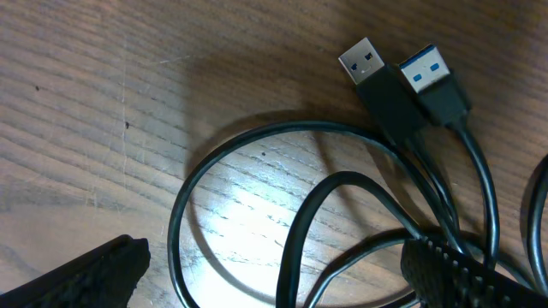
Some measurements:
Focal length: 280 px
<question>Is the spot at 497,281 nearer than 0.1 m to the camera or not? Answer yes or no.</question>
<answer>Yes</answer>
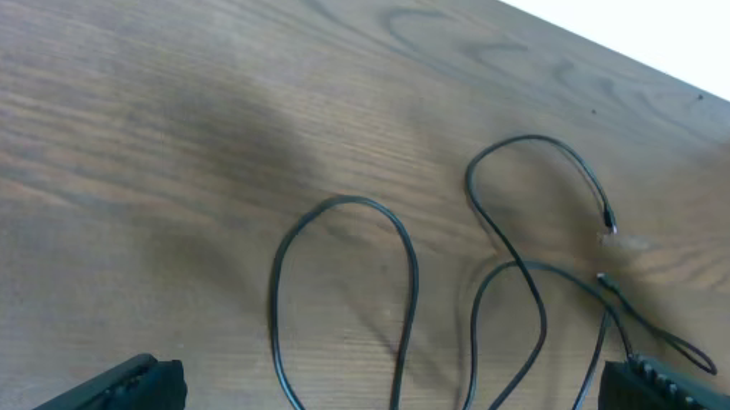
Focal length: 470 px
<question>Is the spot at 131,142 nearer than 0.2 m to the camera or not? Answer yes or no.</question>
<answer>No</answer>
